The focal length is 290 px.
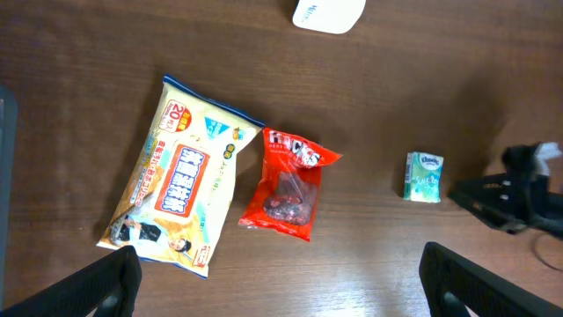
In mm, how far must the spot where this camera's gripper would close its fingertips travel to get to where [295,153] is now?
280

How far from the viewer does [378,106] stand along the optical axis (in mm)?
453

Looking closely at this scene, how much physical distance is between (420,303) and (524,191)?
233 mm

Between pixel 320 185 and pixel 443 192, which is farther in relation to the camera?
pixel 443 192

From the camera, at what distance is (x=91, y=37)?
0.355m

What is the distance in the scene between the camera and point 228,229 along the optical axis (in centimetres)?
39.1

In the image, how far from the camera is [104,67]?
358 millimetres

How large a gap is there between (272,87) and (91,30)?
0.784 ft

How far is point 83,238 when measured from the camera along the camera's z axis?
348mm

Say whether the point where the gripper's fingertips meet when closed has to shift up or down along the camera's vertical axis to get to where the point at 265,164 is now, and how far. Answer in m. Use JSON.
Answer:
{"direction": "up", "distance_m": 0.027}

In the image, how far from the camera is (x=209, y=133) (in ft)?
1.160

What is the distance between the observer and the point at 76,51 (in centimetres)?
35.1

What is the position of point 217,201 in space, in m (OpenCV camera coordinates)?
(-0.083, 0.054, 0.367)

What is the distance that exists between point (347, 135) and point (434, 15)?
0.268 meters

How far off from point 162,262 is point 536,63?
73.7 centimetres

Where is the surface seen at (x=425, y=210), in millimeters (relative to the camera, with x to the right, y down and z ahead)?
(236, 85, 470)

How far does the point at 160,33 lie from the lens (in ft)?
1.230

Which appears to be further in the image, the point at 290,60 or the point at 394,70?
the point at 394,70

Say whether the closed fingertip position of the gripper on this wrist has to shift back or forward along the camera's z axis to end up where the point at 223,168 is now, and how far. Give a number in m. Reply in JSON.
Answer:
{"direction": "forward", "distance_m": 0.267}

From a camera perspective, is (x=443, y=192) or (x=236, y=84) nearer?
(x=236, y=84)

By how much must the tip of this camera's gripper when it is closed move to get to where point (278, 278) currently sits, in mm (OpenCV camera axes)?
(-5, 136, 311)

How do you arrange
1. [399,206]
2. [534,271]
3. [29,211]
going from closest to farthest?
[29,211] < [399,206] < [534,271]

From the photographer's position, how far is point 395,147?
1.503 feet

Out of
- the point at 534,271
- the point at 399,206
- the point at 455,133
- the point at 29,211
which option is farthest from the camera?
the point at 534,271

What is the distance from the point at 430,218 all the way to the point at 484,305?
45.6cm

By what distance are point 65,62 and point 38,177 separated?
143mm

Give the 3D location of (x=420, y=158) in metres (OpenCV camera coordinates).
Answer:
(0.215, -0.002, 0.443)
